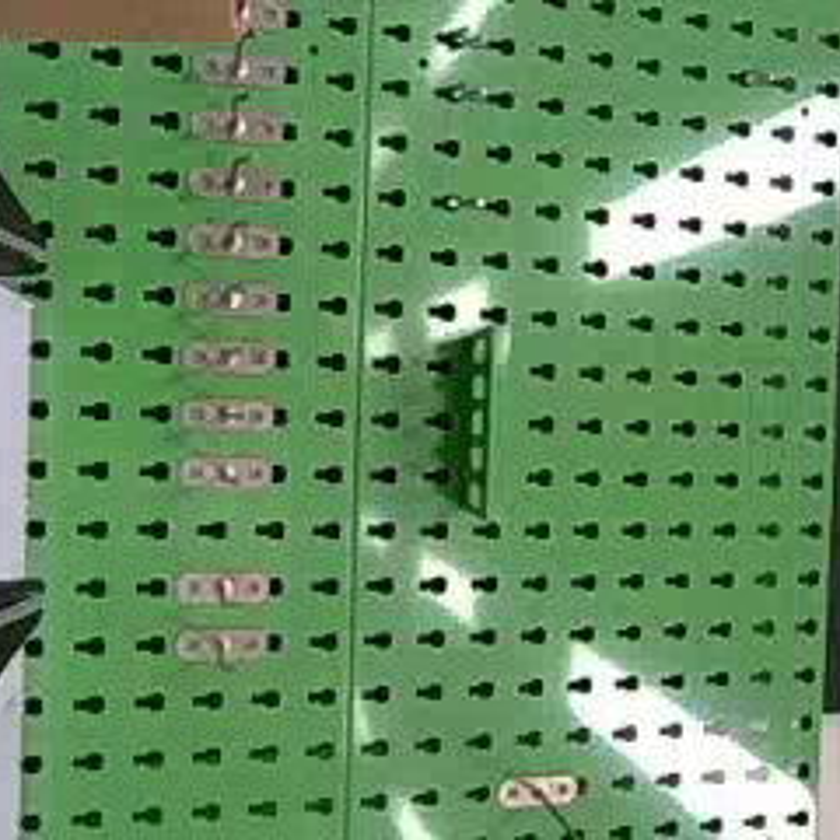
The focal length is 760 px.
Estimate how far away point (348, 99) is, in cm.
74.6
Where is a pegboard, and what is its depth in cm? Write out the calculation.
Location: (537, 530)
Opposite edges: (36, 420), (831, 420)
Size in pixels = 831 − 36 = 795 px
Actual size ≈ 84.0 cm
Distance = focal length × actual size ÷ size in pixels = 760 × 84.0 ÷ 795 = 80.3 cm
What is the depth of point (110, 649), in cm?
71.1
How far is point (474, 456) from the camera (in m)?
0.726
